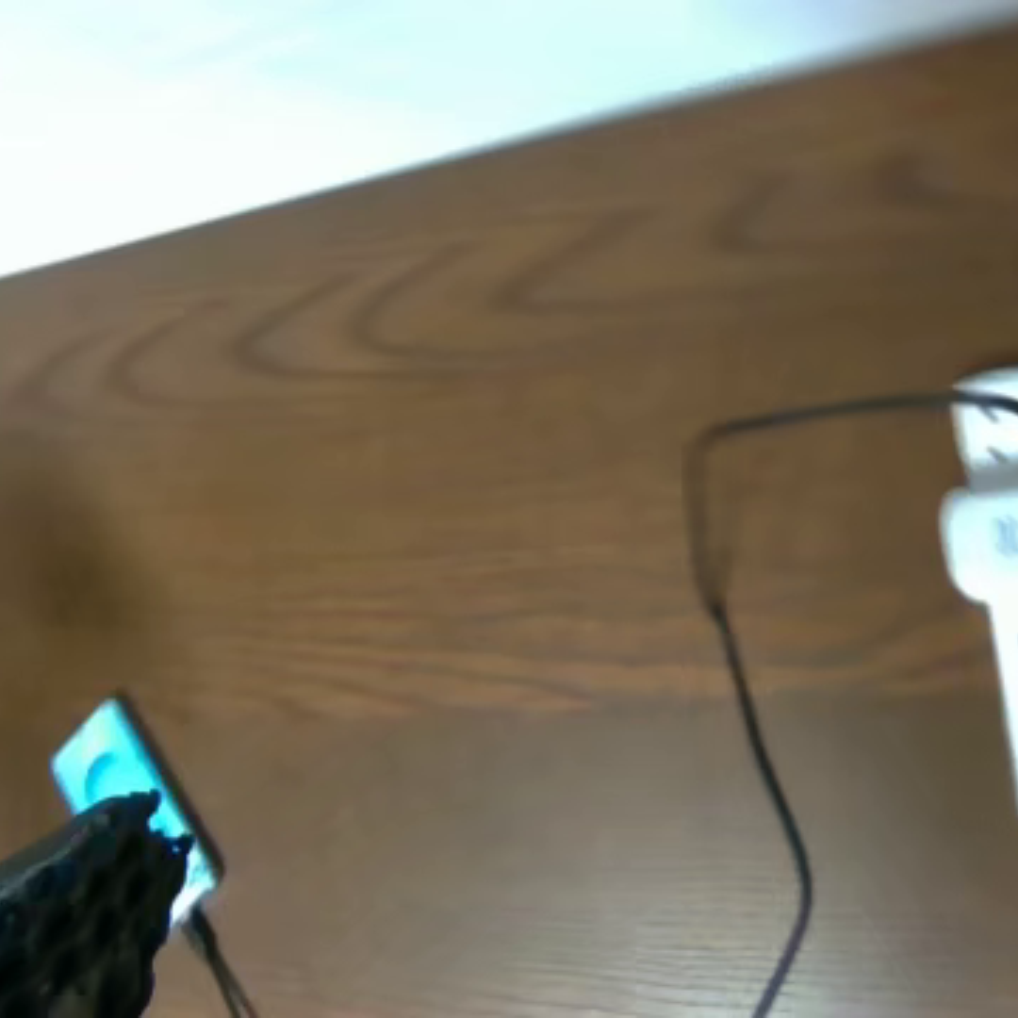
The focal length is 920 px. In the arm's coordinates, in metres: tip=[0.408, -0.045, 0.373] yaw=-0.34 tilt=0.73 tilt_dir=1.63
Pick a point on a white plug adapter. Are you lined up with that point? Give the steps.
White plug adapter: pixel (1008, 550)
Where the gripper would land if lowered straight down: (845, 750)
Offset right in the picture ≈ 0.075 m
Offset up in the picture ≈ 0.085 m
Picture right, in the arm's axes = (cos(yaw), sin(yaw)) = (cos(-0.34), sin(-0.34)) = (0.943, -0.333)
Picture up, in the arm's axes = (-sin(yaw), cos(yaw)) = (0.333, 0.943)
Move = offset right * picture right + offset up * picture up = 0.075 * (0.943, -0.333) + 0.085 * (0.333, 0.943) = (0.099, 0.055) m
New position = tip + move = (0.408, -0.045) + (0.099, 0.055) = (0.507, 0.010) m
Length of the move = sqrt(0.099^2 + 0.055^2) = 0.113 m
Lined up (within 0.02 m)? 0.113 >= 0.02, so no
